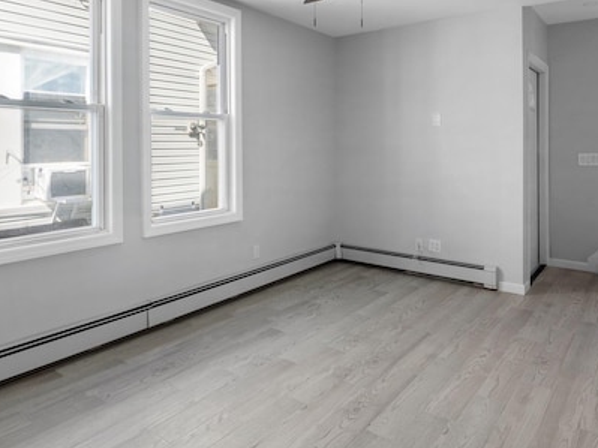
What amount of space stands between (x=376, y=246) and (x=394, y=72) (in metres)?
1.90

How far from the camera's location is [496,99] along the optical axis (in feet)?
14.8

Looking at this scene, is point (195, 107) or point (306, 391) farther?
point (195, 107)

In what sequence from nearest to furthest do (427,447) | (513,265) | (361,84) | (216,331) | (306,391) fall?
(427,447) < (306,391) < (216,331) < (513,265) < (361,84)

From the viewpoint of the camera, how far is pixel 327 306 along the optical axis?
13.8 feet

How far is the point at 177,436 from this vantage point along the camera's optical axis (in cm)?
232

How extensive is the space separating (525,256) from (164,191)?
3.27 meters

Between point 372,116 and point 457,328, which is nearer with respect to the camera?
point 457,328

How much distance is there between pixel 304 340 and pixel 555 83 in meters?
4.01

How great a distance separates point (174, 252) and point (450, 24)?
339 cm

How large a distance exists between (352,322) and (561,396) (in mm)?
1483

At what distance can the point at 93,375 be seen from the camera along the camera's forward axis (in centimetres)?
291

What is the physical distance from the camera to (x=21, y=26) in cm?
278

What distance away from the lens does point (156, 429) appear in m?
2.38

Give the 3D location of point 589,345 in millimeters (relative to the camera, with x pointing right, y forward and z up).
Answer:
(1962, 3420, -812)

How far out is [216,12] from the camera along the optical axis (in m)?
3.94

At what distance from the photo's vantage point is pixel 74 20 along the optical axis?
9.99 feet

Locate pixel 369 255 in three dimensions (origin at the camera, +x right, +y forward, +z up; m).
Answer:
(0.78, 5.52, -0.34)

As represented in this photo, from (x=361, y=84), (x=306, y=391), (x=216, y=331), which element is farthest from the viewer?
(x=361, y=84)

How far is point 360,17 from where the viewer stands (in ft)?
15.1

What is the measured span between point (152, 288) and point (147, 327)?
282 mm

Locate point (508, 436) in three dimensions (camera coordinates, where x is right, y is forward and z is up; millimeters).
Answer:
(968, 2356, -979)

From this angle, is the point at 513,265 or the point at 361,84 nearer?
the point at 513,265
